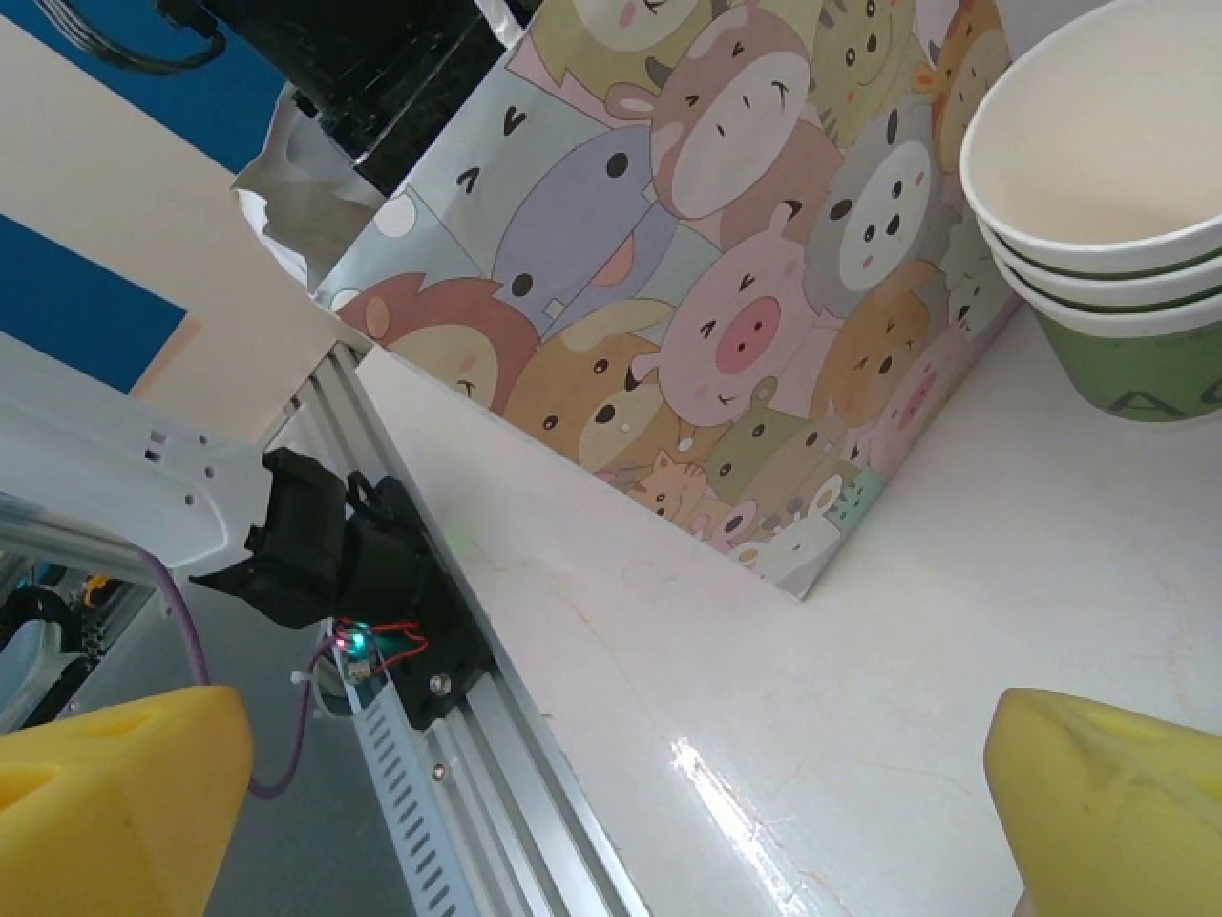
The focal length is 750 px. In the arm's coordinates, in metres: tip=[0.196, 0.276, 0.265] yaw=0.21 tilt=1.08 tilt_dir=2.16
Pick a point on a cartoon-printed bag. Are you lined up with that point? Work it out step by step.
Cartoon-printed bag: pixel (684, 247)
Where the gripper would land if it went straight down: (1000, 816)
Error right in the picture ~ -0.015 m
Error up in the picture ~ 0.131 m
Picture right, in the arm's axes = (cos(yaw), sin(yaw)) = (cos(0.21), sin(0.21)) = (0.978, 0.208)
Picture up, in the arm's axes = (-sin(yaw), cos(yaw)) = (-0.208, 0.978)
Move = error right * picture right + error up * picture up = -0.015 * (0.978, 0.208) + 0.131 * (-0.208, 0.978) = (-0.042, 0.125) m
New position = tip + move = (0.196, 0.276) + (-0.042, 0.125) = (0.154, 0.401) m
Length of the move = sqrt((-0.042)**2 + 0.125**2) = 0.132 m
Lined up (within 0.02 m)? 0.132 >= 0.02, so no
